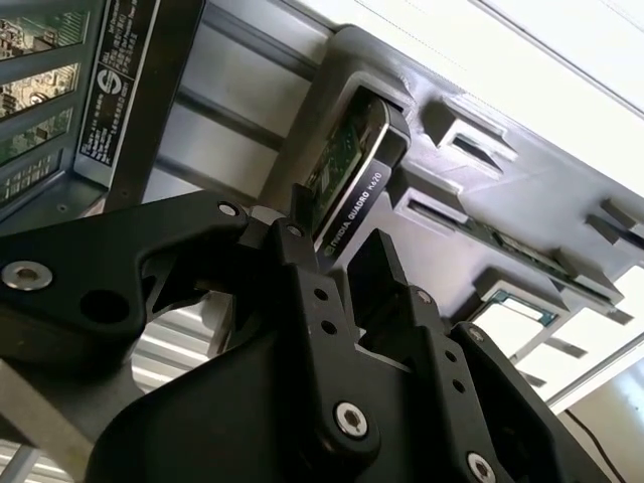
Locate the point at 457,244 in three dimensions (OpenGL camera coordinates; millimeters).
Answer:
(79, -2, -231)

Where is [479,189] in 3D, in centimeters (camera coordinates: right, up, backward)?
(8.5, 2.7, -21.2)

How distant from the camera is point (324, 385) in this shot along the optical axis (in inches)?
2.56

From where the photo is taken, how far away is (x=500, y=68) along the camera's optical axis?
184 mm

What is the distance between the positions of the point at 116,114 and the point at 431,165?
15.4cm

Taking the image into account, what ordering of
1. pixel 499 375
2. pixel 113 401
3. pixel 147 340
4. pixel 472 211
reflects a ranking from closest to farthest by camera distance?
pixel 113 401, pixel 499 375, pixel 472 211, pixel 147 340

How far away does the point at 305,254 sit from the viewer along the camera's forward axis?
0.106 meters

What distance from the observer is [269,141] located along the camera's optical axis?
0.676ft

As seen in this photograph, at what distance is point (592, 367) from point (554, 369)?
0.028 meters

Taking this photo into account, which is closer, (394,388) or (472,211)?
(394,388)

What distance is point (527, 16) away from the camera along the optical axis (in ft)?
0.567

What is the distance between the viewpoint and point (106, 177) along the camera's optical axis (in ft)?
0.650

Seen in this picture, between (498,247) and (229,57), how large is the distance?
16.0 centimetres

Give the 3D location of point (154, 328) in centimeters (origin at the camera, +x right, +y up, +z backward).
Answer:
(-11.9, -6.3, -28.3)

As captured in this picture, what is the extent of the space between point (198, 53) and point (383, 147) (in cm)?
11.0

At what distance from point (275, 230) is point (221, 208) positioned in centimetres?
1.6

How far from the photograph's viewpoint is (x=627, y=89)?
189 millimetres

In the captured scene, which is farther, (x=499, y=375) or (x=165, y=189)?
(x=165, y=189)

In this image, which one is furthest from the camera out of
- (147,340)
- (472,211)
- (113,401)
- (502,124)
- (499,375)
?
(147,340)

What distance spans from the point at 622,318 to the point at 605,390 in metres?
2.147

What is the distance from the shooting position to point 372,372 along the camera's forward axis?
0.083 m

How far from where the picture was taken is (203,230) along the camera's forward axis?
94 millimetres

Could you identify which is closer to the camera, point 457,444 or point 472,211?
point 457,444
